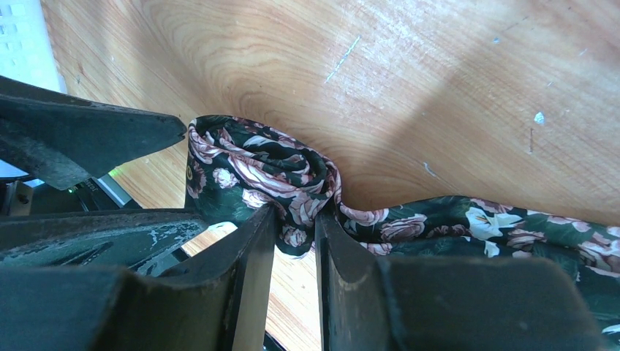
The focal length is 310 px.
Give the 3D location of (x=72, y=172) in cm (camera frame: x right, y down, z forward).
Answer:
(-12.1, 0.0, 16.0)

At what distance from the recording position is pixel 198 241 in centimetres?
24.7

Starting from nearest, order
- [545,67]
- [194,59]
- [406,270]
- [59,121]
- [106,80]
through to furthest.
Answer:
[406,270] → [545,67] → [59,121] → [194,59] → [106,80]

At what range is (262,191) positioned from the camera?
12.7 centimetres

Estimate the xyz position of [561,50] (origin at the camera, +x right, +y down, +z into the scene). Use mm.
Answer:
(74, -36, 90)

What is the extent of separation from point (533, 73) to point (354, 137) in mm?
66

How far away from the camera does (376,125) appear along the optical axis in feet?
0.42

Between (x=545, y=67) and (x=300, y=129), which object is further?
(x=300, y=129)

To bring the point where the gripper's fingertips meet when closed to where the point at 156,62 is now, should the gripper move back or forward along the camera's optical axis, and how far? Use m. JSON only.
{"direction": "forward", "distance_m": 0.033}

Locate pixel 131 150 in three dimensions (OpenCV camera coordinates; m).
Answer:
(-0.092, -0.012, 0.163)

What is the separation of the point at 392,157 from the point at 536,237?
5.7 centimetres

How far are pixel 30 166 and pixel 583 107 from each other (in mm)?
223

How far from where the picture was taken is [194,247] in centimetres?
25.4

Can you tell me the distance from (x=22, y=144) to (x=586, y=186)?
221mm

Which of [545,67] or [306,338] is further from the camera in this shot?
[306,338]

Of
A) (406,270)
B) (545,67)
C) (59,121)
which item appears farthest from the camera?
(59,121)

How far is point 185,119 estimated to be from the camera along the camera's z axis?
0.625ft

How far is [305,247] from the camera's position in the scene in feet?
0.44

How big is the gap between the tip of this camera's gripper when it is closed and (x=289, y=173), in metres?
0.03

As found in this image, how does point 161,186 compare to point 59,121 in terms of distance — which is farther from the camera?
point 161,186

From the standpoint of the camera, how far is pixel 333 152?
14.6cm

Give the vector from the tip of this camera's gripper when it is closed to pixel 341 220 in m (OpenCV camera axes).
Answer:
(0.020, 0.002, -0.018)

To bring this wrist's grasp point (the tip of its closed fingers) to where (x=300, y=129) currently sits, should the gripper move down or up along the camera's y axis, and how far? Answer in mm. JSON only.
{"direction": "up", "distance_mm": 39}

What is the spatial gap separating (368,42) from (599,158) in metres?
0.08

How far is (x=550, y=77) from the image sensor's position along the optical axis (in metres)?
0.09

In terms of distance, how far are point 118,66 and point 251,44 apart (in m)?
0.12

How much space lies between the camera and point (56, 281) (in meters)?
0.03
